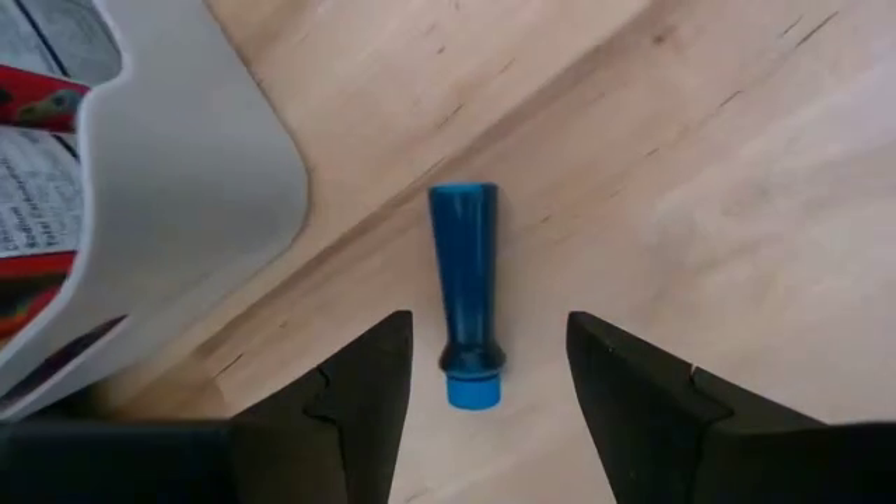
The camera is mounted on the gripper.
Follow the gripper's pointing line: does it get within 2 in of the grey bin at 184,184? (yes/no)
No.

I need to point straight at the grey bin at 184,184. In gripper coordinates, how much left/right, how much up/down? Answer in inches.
2.8 left, then 1.4 up

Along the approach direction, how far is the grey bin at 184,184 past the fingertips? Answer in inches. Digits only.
0.2

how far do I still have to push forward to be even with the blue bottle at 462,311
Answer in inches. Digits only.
0.9

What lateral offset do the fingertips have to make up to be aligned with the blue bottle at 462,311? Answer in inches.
0.3 left

